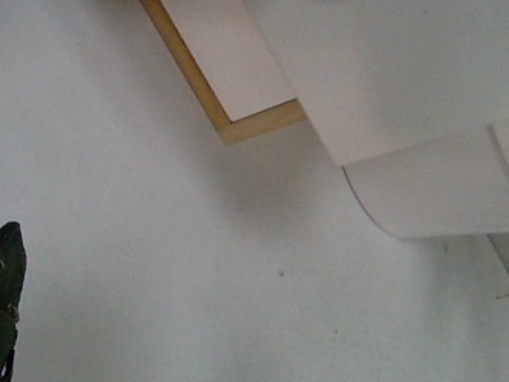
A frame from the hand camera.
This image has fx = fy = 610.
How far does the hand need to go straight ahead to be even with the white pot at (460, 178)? 22.1cm
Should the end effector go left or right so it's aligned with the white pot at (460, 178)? right
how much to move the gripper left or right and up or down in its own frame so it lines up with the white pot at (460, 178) right: 14.0cm; down: 15.5cm
